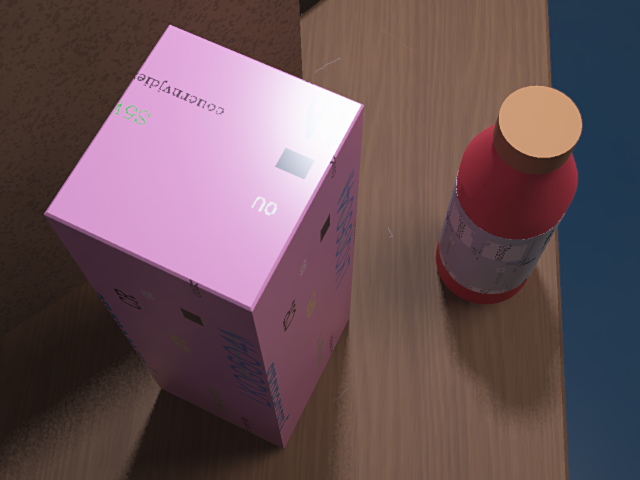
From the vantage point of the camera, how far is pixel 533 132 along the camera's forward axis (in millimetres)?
336

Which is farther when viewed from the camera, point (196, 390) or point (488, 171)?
point (196, 390)

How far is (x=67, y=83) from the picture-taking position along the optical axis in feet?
1.081

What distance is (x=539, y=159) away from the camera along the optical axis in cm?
33.3

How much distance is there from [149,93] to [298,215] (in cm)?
5.9

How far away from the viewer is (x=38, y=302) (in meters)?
0.444

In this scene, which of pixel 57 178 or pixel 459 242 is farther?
pixel 459 242

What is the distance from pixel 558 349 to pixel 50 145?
9.83 inches

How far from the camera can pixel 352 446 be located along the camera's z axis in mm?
426

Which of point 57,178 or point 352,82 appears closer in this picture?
point 57,178

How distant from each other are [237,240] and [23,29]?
10.7cm

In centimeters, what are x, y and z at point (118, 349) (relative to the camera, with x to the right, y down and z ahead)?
(-9.6, 5.2, 44.5)

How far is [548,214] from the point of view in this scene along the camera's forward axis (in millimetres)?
364

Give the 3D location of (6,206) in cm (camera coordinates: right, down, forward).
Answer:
(-12.3, -1.3, 36.5)

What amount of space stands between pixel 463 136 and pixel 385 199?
56 millimetres

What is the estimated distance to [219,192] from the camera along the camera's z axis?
258mm

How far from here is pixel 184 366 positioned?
35.9cm
